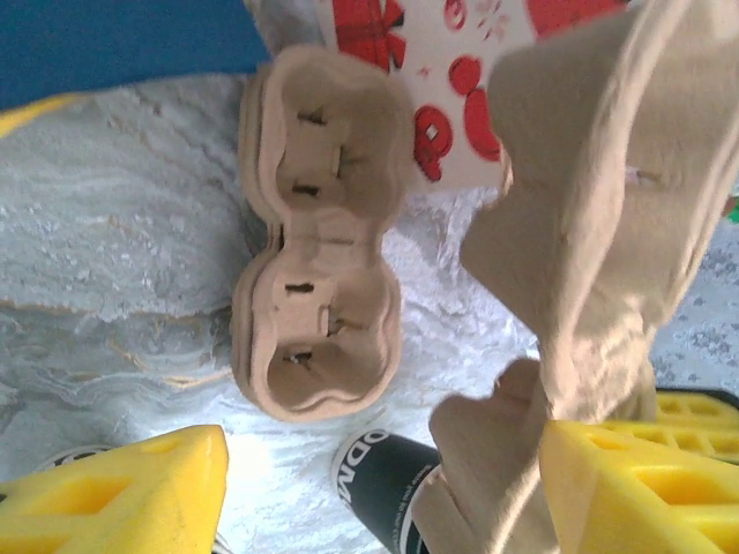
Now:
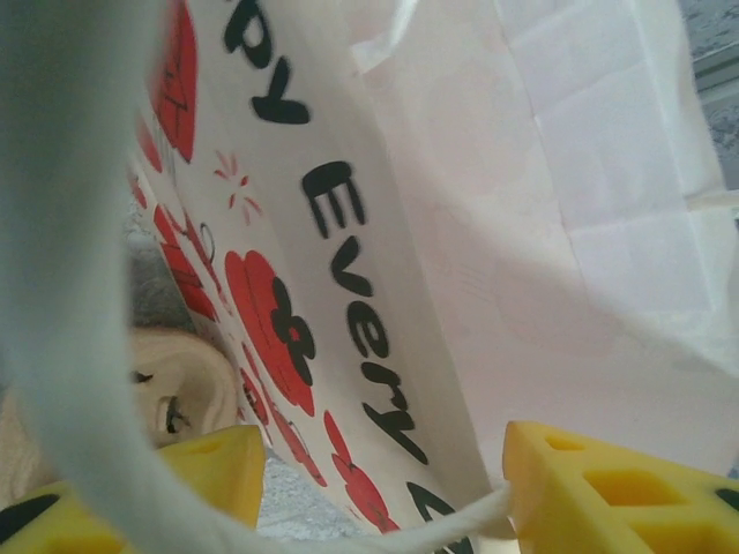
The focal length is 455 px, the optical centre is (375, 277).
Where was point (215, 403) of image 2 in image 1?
[398, 139]
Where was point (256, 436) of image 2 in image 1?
on the gripper
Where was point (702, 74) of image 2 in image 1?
out of view
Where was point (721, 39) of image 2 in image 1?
out of view
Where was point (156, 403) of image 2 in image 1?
[330, 148]
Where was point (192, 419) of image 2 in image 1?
[371, 157]
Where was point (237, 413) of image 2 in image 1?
[412, 152]
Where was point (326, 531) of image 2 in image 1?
[428, 299]
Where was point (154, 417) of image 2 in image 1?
[328, 160]
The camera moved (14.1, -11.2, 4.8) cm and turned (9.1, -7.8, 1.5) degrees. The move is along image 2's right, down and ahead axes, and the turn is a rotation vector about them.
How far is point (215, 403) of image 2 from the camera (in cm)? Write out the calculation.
Same point in image 1: (398, 139)
Lens distortion: small
Without the rotation = (398, 139) rotated by (-9.1, 7.8, -1.5) degrees = (456, 212)
Parallax in x = 456 − 215 = 241 px
Pixels from centre = 456 − 375 = 81 px
Depth = (focal length × move right − pixels from centre × move ahead) / parallax = (455 × 14.1 − 81 × 4.8) / 241 = (6415.5 − 388.8) / 241 = 6026.7 / 241 = 25.0 cm
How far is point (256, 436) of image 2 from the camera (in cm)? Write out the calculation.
Same point in image 1: it moves with the camera, so can't triangulate
Depth ≈ 8.9 cm
